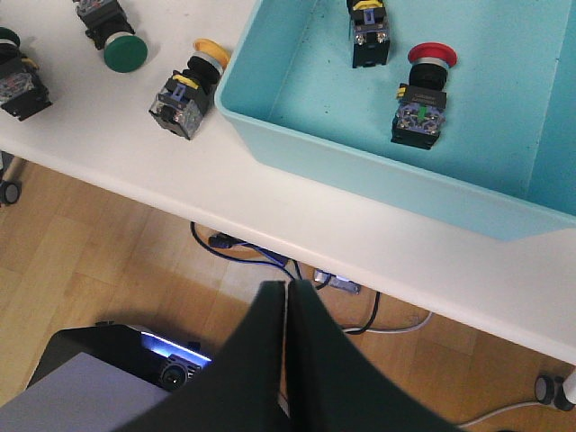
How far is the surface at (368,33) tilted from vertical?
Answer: Approximately 78°.
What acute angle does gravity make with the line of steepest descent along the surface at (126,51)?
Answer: Approximately 11°.
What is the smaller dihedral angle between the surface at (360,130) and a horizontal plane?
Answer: Approximately 1°.
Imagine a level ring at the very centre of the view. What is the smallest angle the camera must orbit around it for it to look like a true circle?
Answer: Approximately 15°.
